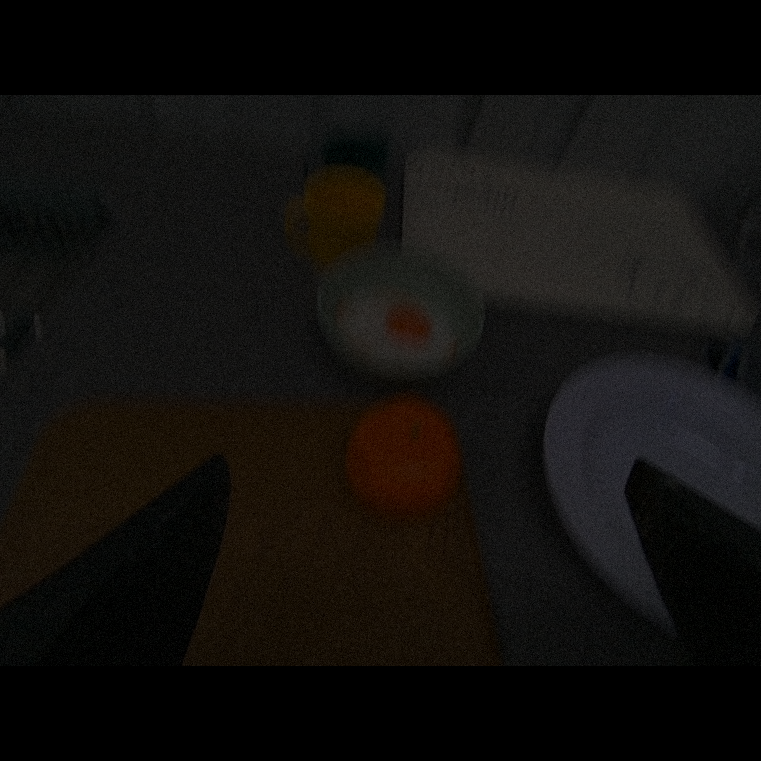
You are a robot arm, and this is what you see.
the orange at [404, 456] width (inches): 2.8
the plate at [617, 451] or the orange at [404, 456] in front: orange
